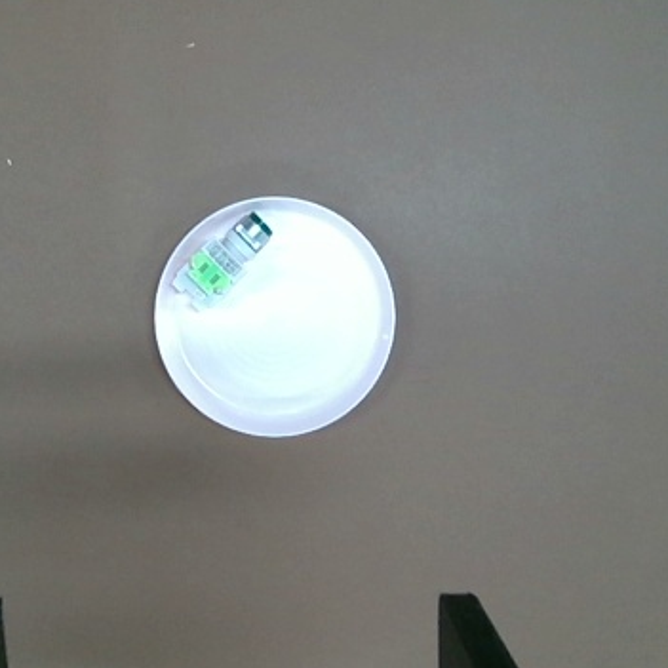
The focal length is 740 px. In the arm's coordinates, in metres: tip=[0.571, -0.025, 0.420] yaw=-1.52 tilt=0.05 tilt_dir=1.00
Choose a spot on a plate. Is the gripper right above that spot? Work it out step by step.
Plate: at (290, 353)
Where the gripper would land: (272, 369)
Gap right in the picture ~ 0.015 m
Gap up in the picture ~ 0.013 m
Picture right, in the arm's axes = (cos(yaw), sin(yaw)) = (cos(-1.52), sin(-1.52)) = (0.051, -0.999)
Picture up, in the arm's axes = (-sin(yaw), cos(yaw)) = (0.999, 0.051)
Move = gap right * picture right + gap up * picture up = 0.015 * (0.051, -0.999) + 0.013 * (0.999, 0.051) = (0.014, -0.014) m
Goal = tip + move = (0.571, -0.025) + (0.014, -0.014) = (0.585, -0.039) m
Distance to move = sqrt(0.014**2 + (-0.014)**2) = 0.01980 m
Lined up (within 0.02 m)? 0.01980 < 0.02, so yes
